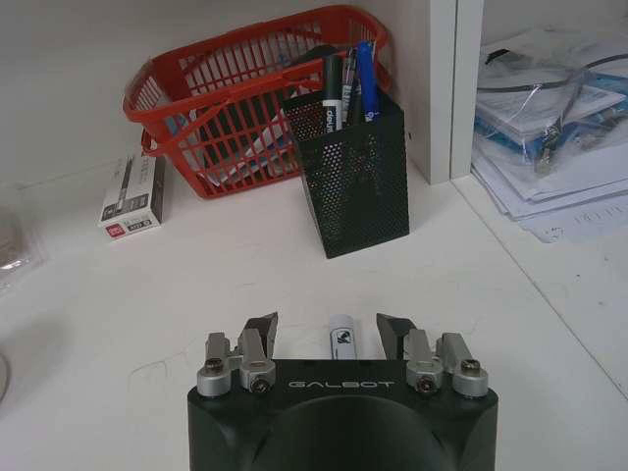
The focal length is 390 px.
<question>Which is farther away in this picture, the spot at x=95, y=43 or the spot at x=508, y=389? Answer in a sentence.</question>
<answer>Comparing how far the spot at x=95, y=43 and the spot at x=508, y=389 are from the camera, the farther is the spot at x=95, y=43.</answer>
<question>Which is farther away in this picture, the desk at x=442, y=294 or the small box at x=131, y=192? Answer in a sentence.</question>
<answer>Comparing how far the desk at x=442, y=294 and the small box at x=131, y=192 are from the camera, the farther is the small box.</answer>
<question>Which is farther away in this picture, the spot at x=22, y=335 or the spot at x=34, y=45? Answer in a sentence.</question>
<answer>Comparing how far the spot at x=22, y=335 and the spot at x=34, y=45 are from the camera, the farther is the spot at x=34, y=45.</answer>
<question>Which is farther away in this picture, the spot at x=524, y=84 or the spot at x=92, y=127? Answer in a sentence.</question>
<answer>Comparing how far the spot at x=524, y=84 and the spot at x=92, y=127 are from the camera, the farther is the spot at x=92, y=127.</answer>
<question>Estimate how far from the lens the spot at x=160, y=45 is. In millimeters, please. Roughly is fine. Answer in a sentence.</question>
<answer>The distance from the camera to the spot at x=160, y=45 comes out to 454 mm.</answer>
<question>Work out how far the small box at x=131, y=192 is from the spot at x=160, y=45. In millimeters, please. Roughly is fine. Answer in a sentence.</question>
<answer>In the real scene, the small box at x=131, y=192 and the spot at x=160, y=45 are separated by 184 mm, point to point.</answer>
<question>Calculate the distance from the spot at x=95, y=43 to the desk at x=442, y=294. In millimeters, please. Roughly is fine. Answer in a sentence.</question>
<answer>From the spot at x=95, y=43 to the desk at x=442, y=294 it is 465 mm.</answer>
